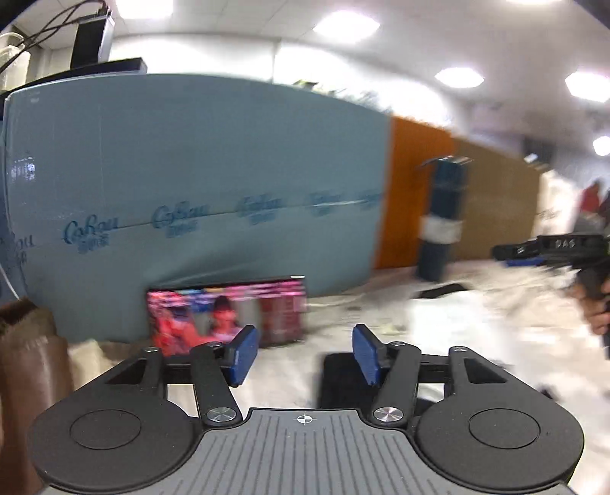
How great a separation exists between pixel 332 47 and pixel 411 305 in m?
4.318

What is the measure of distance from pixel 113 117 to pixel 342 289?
0.356 m

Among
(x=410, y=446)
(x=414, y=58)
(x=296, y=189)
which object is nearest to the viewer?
(x=410, y=446)

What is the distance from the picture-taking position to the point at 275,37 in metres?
2.960

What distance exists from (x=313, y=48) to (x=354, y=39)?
613 millimetres

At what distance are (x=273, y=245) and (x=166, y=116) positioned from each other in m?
0.177

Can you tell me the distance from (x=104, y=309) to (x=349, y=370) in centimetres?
22.8

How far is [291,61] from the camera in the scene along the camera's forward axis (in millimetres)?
3184

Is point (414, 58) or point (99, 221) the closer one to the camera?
point (99, 221)

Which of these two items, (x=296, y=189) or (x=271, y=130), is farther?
(x=296, y=189)

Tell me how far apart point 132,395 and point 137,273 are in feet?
0.672

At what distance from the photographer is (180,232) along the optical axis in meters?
0.245

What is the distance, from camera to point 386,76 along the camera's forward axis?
12.394 ft

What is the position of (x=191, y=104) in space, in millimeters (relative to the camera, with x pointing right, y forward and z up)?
(-101, 210, 139)

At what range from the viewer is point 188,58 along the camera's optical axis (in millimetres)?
2648

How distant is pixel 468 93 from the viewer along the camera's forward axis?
391.9 cm

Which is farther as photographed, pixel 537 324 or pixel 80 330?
pixel 537 324

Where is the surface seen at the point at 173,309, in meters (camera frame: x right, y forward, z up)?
(-0.122, 0.240, -0.044)

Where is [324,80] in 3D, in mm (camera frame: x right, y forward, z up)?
(249, 3457, 2573)

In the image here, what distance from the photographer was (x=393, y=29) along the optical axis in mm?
2457

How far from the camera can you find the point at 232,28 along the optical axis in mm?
2605

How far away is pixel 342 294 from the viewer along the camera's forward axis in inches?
15.33

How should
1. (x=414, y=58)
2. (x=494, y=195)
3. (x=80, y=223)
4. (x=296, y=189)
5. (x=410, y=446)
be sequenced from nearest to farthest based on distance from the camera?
(x=410, y=446) < (x=80, y=223) < (x=296, y=189) < (x=494, y=195) < (x=414, y=58)
